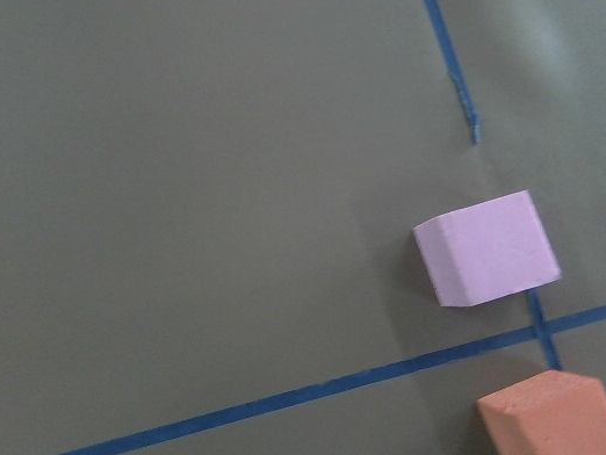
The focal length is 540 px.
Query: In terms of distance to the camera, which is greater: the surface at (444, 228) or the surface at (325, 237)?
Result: the surface at (325, 237)
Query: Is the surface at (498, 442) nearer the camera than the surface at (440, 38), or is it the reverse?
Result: the surface at (498, 442)
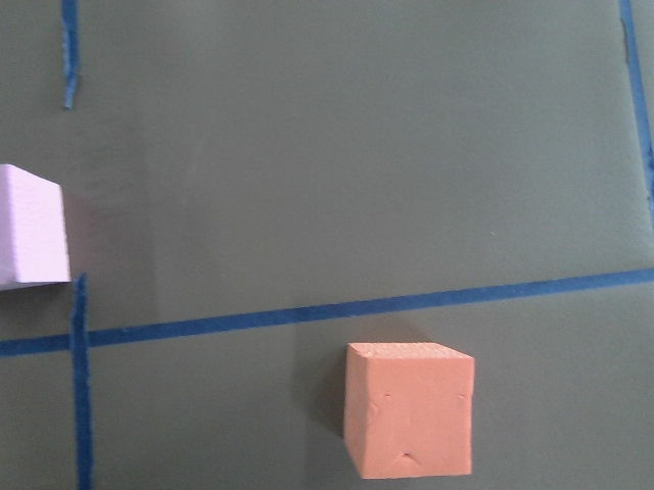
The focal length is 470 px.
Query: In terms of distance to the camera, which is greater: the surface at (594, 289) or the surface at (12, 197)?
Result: the surface at (594, 289)
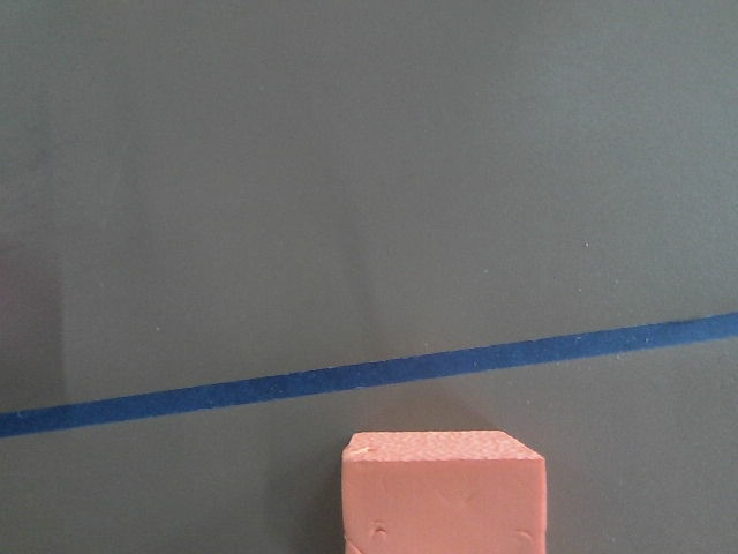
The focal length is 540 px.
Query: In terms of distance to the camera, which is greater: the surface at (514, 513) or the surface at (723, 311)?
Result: the surface at (723, 311)
